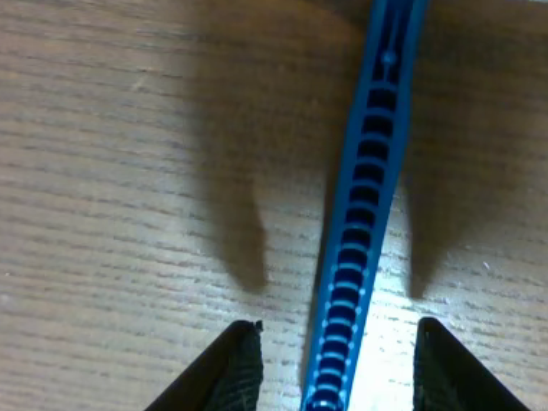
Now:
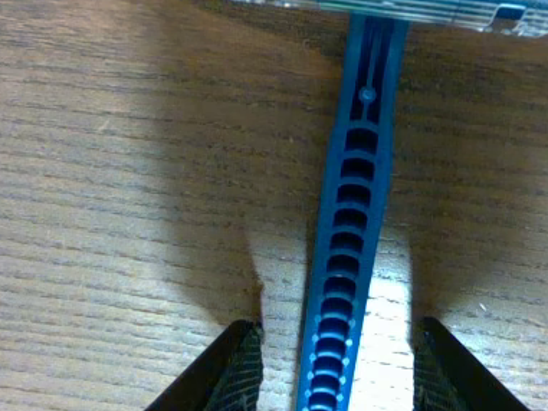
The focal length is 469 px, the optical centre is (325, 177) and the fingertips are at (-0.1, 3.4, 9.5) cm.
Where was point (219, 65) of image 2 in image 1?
[250, 28]
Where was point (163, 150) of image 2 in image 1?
[193, 108]
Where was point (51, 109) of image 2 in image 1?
[90, 67]
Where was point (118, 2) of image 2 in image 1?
out of view
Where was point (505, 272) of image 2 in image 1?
[508, 232]
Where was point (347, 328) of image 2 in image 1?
[357, 296]
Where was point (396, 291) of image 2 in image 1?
[405, 247]
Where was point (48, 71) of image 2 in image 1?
[89, 29]
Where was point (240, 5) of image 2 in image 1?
out of view
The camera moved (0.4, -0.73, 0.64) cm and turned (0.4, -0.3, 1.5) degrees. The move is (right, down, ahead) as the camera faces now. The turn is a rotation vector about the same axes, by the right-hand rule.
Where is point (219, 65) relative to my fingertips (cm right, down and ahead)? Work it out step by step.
Match in image 1: (250, 28)
Lens distortion: small
With the camera's turn undone = (250, 28) rotated by (-0.4, 0.3, -1.5) degrees = (249, 34)
Disparity in y = 34 − 65 = -31 px
Pixels from centre = 34 − 177 = -143 px
Depth = (focal length × move down − pixels from centre × move ahead) ÷ disparity = (469 × (-0.73) − (-143) × 0.64) ÷ (-31) = (-342.37 − (-91.52)) ÷ (-31) = -250.85 ÷ (-31) = 8.1 cm
Right of the camera = (x − centre x) × depth ÷ focal length = (219 − 325) × 8.1 ÷ 469 = -1.8 cm
Down from the camera = (y − centre y) × depth ÷ focal length = (65 − 177) × 8.1 ÷ 469 = -1.9 cm
Offset = (right, down, depth) − fingertips = (-1.8, -1.9, 8.1) − (-0.1, 3.4, 9.5) = (-1.7, -5.3, -1.4) cm
Between the fingers? no
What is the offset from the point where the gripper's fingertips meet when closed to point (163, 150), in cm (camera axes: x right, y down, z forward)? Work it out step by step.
Match in image 1: (193, 108)
Lens distortion: small
With the camera's turn undone = (193, 108) rotated by (-0.4, 0.3, -1.5) degrees = (194, 115)
Disparity in y = 115 − 150 = -35 px
Pixels from centre = 115 − 177 = -62 px
Depth = (focal length × move down − pixels from centre × move ahead) ÷ disparity = (469 × (-0.73) − (-62) × 0.64) ÷ (-35) = (-342.37 − (-39.68)) ÷ (-35) = -302.69 ÷ (-35) = 8.6 cm
Right of the camera = (x − centre x) × depth ÷ focal length = (163 − 325) × 8.6 ÷ 469 = -3.0 cm
Down from the camera = (y − centre y) × depth ÷ focal length = (150 − 177) × 8.6 ÷ 469 = -0.5 cm
Offset = (right, down, depth) − fingertips = (-3.0, -0.5, 8.6) − (-0.1, 3.4, 9.5) = (-2.9, -3.9, -0.9) cm
Between the fingers? no
